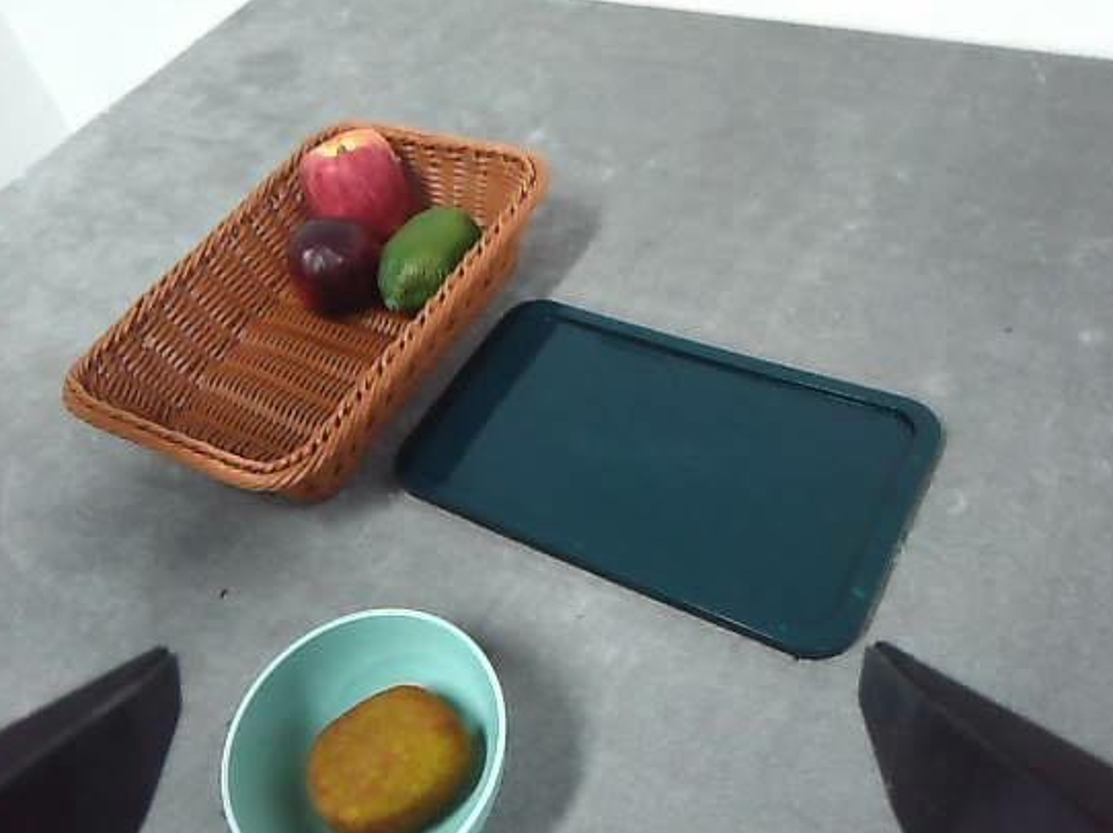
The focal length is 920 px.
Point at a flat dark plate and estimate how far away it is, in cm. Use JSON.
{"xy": [676, 468], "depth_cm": 50.0}
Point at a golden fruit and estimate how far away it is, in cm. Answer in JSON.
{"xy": [389, 762], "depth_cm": 39.1}
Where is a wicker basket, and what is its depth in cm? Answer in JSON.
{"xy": [239, 372], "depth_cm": 60.1}
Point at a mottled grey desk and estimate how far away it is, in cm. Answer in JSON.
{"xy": [1079, 335], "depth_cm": 51.1}
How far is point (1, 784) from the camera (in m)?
0.087
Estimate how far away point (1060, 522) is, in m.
0.446
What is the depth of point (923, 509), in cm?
46.3
